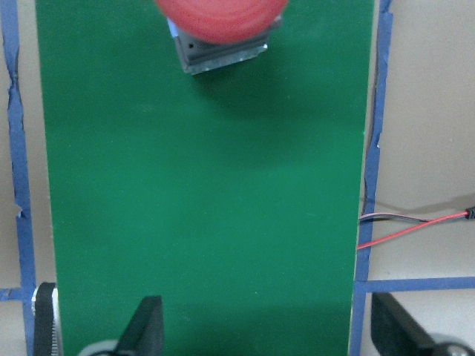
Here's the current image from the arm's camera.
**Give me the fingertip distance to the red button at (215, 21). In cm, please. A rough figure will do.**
About 12 cm

